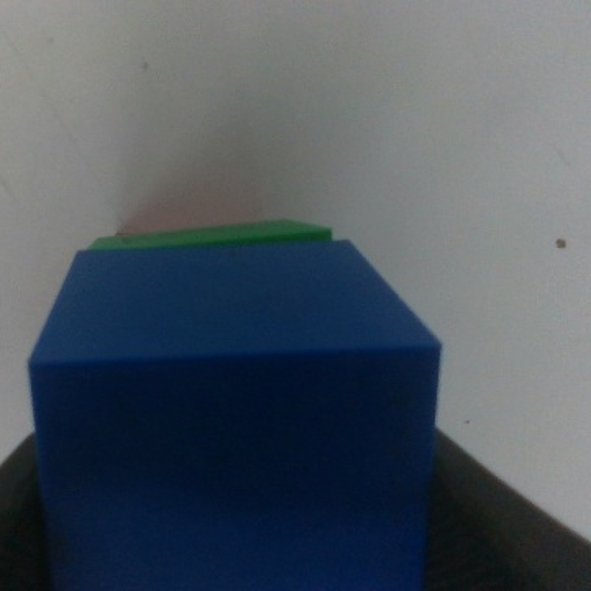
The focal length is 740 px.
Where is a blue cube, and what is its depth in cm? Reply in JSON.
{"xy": [232, 411], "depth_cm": 10.3}
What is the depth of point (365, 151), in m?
0.240
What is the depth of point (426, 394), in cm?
10.6
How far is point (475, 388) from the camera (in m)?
0.255
